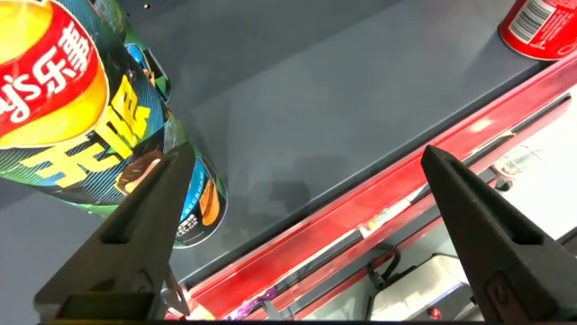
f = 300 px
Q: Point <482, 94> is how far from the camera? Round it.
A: 25 cm
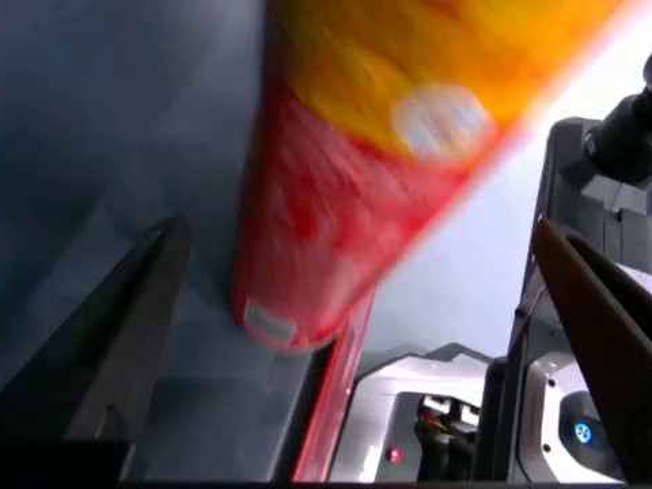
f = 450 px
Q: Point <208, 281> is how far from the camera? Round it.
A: 23 cm
